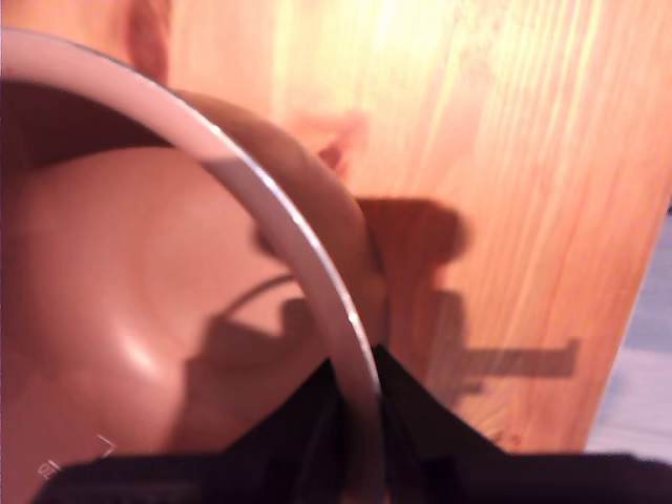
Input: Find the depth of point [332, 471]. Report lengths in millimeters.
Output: ~100 mm
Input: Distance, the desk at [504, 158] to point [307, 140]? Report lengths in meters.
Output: ~0.094 m
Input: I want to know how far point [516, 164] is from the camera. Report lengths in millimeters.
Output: ~222 mm
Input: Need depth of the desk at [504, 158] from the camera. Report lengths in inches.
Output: ~8.7 in
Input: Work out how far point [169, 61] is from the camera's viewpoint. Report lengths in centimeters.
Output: ~23.0 cm
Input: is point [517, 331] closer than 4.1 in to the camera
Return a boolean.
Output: false
